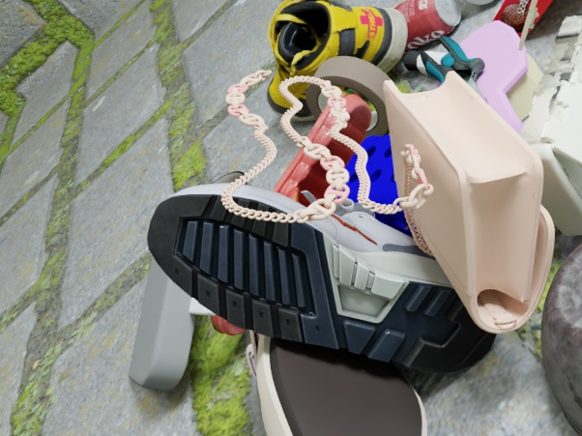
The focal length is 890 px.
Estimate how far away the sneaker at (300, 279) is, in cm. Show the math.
Edge pixels: (148, 226), (495, 338)
Actual size parallel to the image plane: about 25.5 cm
Size in pixels = sqrt((495 - 148)^2 + (338 - 226)^2) = 365 px
Depth = focal length * actual size / size in pixels = 890 * 25.5 / 365 = 62.2 cm
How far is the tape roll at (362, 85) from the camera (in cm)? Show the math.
Edge pixels: (305, 95), (382, 95)
Actual size parallel to the image plane: about 8.0 cm
Size in pixels = 382 - 305 = 77 px
Depth = focal length * actual size / size in pixels = 890 * 8.0 / 77 = 92.5 cm
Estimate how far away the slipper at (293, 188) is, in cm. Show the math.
Edge pixels: (361, 97), (214, 327)
Actual size parallel to the image plane: about 24.8 cm
Size in pixels = sqrt((361 - 214)^2 + (327 - 97)^2) = 273 px
Depth = focal length * actual size / size in pixels = 890 * 24.8 / 273 = 80.8 cm
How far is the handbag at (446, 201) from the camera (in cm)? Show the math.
Edge pixels: (228, 88), (553, 241)
Actual size parallel to the image plane: about 22.5 cm
Size in pixels = sqrt((553 - 228)^2 + (241 - 88)^2) = 359 px
Depth = focal length * actual size / size in pixels = 890 * 22.5 / 359 = 55.8 cm
